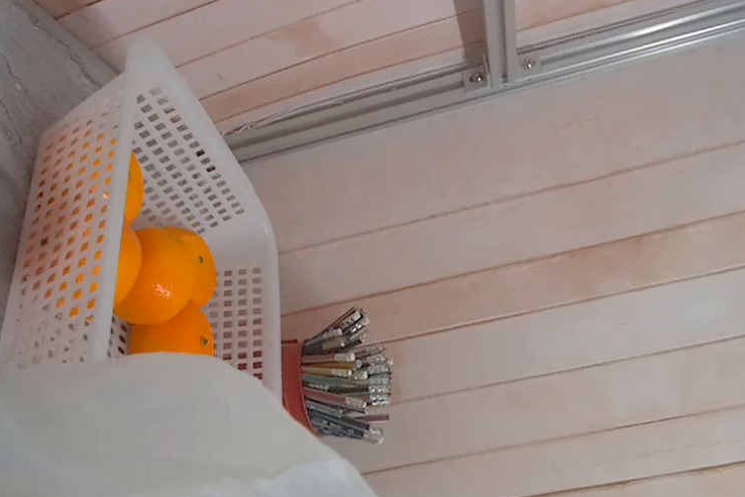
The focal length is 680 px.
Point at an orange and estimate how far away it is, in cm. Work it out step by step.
Location: (187, 331)
Opposite edges: (132, 328), (211, 329)
Span in pixels = √((211 - 132)² + (329 - 328)²) = 79 px
True span ≈ 6.1 cm
Depth = focal length × true span / span in pixels = 680 × 6.1 / 79 = 52.5 cm
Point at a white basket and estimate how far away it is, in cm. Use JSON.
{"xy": [86, 230], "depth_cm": 41.3}
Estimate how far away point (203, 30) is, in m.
0.648
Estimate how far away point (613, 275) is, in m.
0.740
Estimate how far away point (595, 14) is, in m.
0.741
